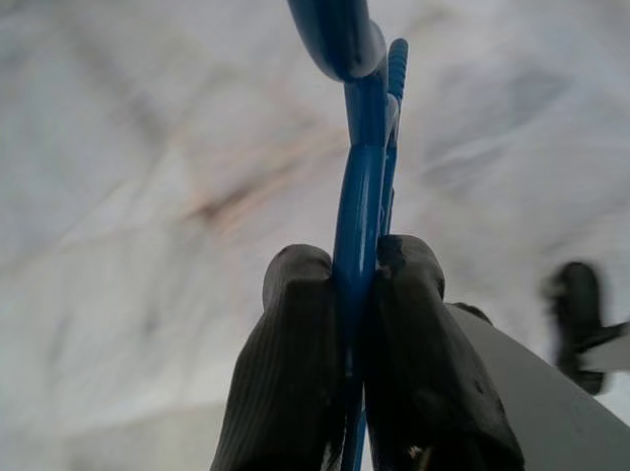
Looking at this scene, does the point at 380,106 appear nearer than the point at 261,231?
Yes

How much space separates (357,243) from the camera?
0.082 m

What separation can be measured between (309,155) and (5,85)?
62.6 centimetres

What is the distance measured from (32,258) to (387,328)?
88.6cm

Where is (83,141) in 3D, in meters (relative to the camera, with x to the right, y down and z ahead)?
(-0.433, -0.176, 0.769)

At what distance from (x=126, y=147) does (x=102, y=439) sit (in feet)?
1.725

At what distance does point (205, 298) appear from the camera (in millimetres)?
673

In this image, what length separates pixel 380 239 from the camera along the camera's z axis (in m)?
0.099

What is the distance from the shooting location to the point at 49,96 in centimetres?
78.3

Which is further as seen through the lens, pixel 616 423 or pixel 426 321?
pixel 616 423

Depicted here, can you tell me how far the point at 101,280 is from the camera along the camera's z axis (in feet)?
2.396

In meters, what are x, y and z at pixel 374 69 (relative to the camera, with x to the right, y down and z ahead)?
(0.010, -0.029, 0.072)

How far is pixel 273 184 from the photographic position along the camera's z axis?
0.657 meters

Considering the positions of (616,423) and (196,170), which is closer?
(616,423)

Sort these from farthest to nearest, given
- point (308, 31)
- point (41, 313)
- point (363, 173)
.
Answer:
1. point (41, 313)
2. point (363, 173)
3. point (308, 31)

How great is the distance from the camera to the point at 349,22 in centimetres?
6.1

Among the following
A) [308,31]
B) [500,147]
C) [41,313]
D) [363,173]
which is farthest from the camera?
[41,313]

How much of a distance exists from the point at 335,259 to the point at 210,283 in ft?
2.028

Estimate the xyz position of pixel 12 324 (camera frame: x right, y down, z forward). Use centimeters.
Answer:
(-56.6, 16.7, 76.9)

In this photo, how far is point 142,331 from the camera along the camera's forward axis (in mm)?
701

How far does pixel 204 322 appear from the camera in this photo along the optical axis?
0.673 meters

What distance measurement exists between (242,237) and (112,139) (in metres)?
0.332

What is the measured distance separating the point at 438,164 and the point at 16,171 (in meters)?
0.772
